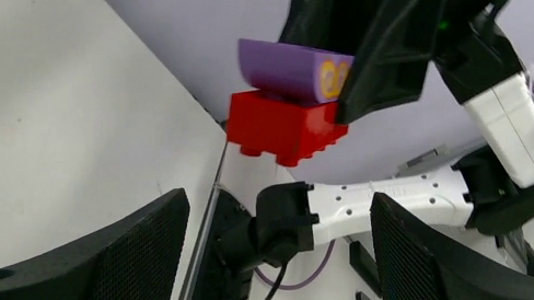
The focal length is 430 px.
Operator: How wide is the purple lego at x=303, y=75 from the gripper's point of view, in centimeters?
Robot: 2.0 centimeters
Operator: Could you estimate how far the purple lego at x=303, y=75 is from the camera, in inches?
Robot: 6.0 inches
